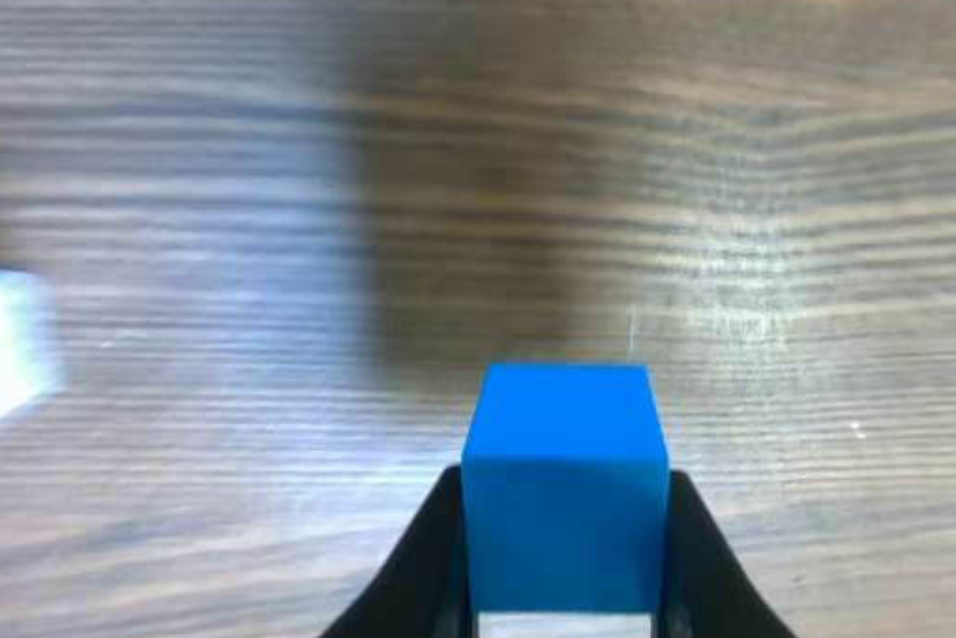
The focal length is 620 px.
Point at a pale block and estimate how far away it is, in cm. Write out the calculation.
Position in the image: (4, 349)
Edges: (14, 271), (14, 410)
Apparent size = 410 − 271 = 139 px
Real size ≈ 2.7 cm
Distance from the camera = focal length × real size / apparent size = 620 × 2.7 / 139 = 12.0 cm
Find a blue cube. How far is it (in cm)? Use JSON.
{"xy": [567, 479], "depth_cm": 7.6}
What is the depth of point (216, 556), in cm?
14.4
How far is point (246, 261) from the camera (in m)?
0.12
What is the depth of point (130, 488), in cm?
13.6
